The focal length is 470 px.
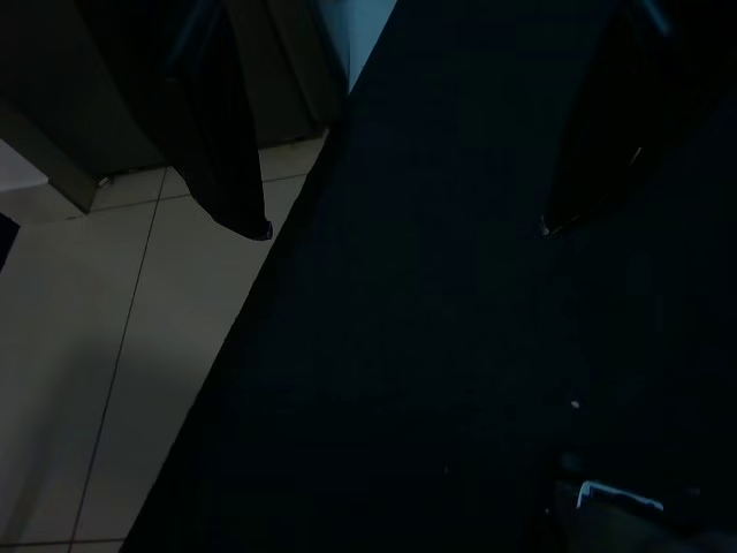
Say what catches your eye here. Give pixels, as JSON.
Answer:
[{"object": "dark floor mat", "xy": [460, 347]}]

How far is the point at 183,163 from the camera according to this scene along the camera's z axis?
0.261 feet

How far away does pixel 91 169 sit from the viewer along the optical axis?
957mm

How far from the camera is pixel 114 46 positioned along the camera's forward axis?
64 mm

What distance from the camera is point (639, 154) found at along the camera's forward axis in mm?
77

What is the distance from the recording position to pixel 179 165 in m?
0.081
